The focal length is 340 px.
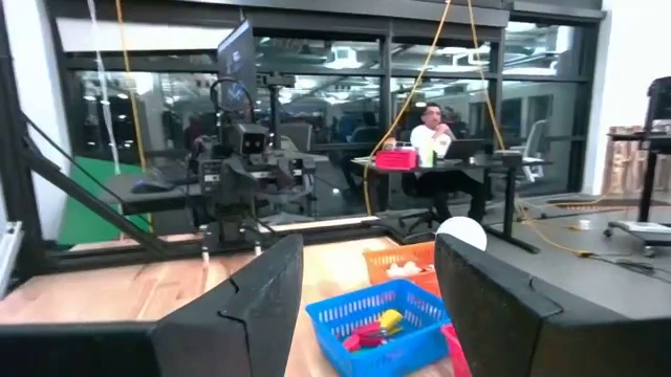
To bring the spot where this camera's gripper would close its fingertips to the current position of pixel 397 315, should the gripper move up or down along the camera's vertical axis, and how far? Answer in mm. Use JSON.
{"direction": "down", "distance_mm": 149}

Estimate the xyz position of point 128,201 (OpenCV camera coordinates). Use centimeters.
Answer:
(-68.2, 4.0, 107.5)

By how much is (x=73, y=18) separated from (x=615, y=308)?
491.7cm

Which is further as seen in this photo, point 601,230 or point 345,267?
point 601,230

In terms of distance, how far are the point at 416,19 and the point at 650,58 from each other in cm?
275.5

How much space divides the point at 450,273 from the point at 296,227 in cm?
79.9

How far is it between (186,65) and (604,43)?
4919 millimetres

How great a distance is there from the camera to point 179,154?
355.7 cm

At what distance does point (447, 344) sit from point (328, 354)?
135mm

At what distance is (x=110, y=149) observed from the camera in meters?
3.40

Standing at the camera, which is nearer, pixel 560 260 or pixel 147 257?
pixel 147 257

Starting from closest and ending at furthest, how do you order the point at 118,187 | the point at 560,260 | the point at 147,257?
1. the point at 147,257
2. the point at 118,187
3. the point at 560,260

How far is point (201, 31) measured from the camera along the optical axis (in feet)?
11.08

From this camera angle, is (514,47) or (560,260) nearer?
(560,260)

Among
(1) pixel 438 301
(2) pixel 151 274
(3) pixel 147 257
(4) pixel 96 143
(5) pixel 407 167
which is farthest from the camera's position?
(4) pixel 96 143

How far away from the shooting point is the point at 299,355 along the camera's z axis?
40.6 centimetres

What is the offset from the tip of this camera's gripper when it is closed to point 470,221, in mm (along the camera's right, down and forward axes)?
(147, 21, 307)

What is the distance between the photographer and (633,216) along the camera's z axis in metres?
3.70

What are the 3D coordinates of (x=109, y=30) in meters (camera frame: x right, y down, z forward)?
(-2.225, -1.514, 3.210)

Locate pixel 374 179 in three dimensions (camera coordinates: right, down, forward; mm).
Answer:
(313, -90, 3239)

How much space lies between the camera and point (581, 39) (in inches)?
168.80

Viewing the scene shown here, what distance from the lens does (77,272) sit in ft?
2.10

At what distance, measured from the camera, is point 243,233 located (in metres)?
0.76

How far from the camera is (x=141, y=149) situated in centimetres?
345.9

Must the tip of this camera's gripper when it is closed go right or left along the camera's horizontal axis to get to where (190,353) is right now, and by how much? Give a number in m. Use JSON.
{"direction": "left", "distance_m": 0.029}

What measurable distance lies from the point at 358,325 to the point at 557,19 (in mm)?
5069

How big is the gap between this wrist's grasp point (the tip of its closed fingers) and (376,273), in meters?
0.44
